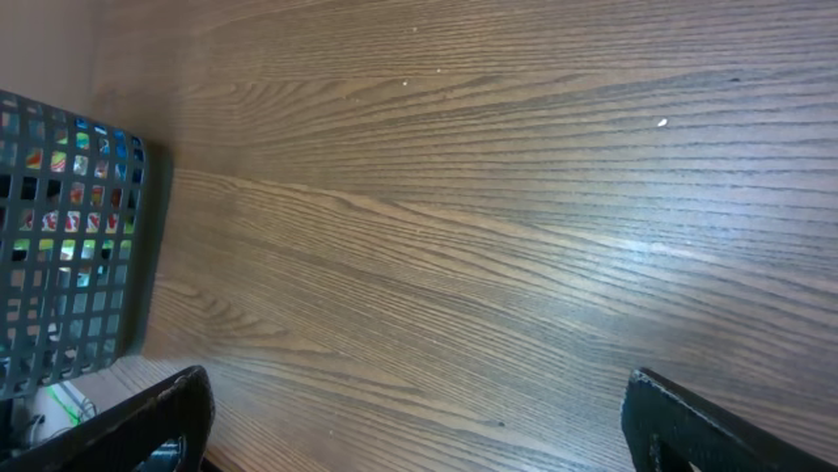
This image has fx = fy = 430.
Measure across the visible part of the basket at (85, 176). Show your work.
True span ≈ 35.5 cm
Edges: (85, 118), (85, 373)
Span in the image = 373 - 118 = 255 px
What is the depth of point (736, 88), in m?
0.272
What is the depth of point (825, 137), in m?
0.248
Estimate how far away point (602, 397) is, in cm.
30.3
